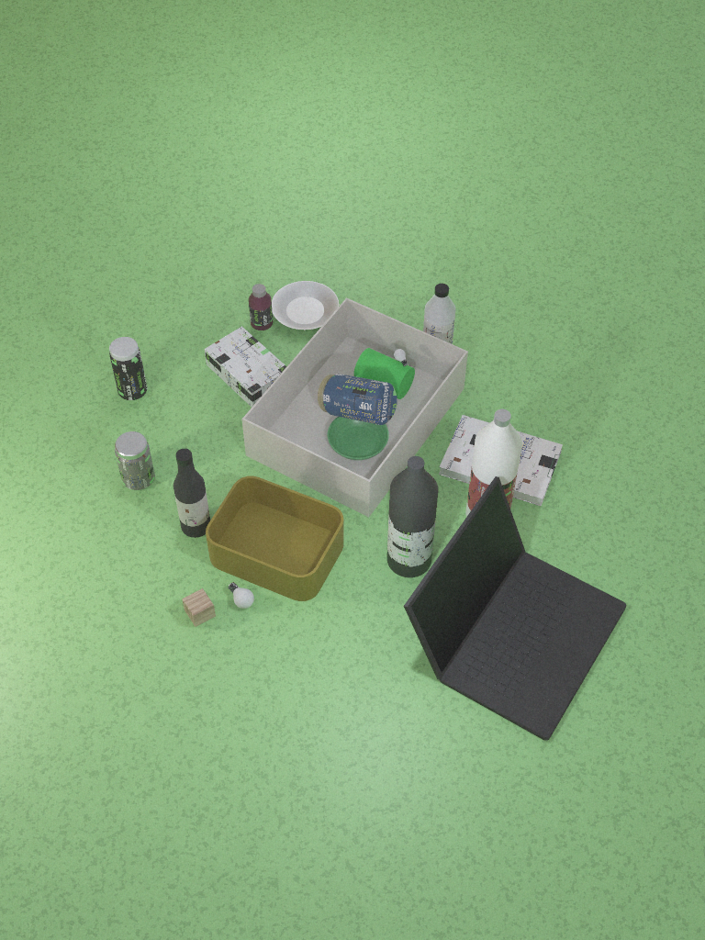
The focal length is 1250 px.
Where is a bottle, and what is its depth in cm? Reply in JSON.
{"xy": [495, 458], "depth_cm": 231.1}
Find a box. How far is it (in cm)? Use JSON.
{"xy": [244, 364], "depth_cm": 269.4}
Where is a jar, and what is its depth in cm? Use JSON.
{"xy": [357, 398], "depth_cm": 253.3}
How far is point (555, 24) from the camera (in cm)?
354.1
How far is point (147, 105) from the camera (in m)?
3.318
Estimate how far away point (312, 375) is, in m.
2.733
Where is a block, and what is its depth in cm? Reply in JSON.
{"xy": [198, 607], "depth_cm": 234.1}
